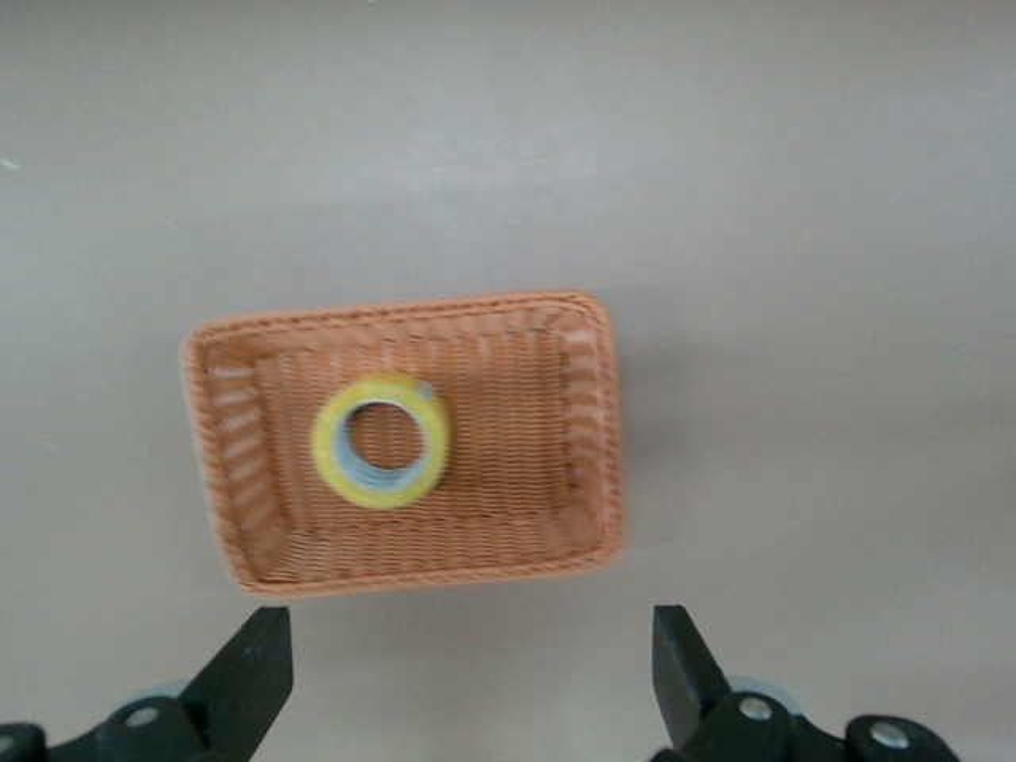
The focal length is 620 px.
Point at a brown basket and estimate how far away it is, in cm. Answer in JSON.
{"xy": [527, 504], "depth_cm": 56.8}
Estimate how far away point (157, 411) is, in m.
0.55
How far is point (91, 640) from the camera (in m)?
0.58
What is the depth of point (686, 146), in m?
0.52
